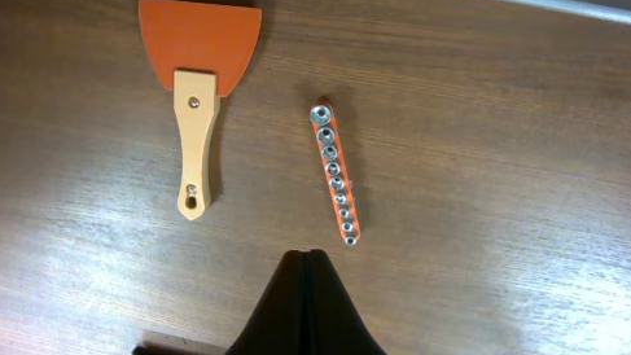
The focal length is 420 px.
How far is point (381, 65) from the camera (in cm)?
32.5
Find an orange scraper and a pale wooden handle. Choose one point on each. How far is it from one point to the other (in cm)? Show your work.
Orange scraper: pixel (200, 36), depth ≈ 32.6 cm
Pale wooden handle: pixel (195, 84), depth ≈ 33.3 cm
Offset in the image plane ≈ 3.7 cm
Depth offset = 33.3 − 32.6 = 0.7 cm
Total distance = √(offset in the image plane² + depth offset²) = √(3.7² + 0.7²) = 3.8 cm
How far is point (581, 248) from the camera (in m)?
0.337
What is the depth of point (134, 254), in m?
0.399
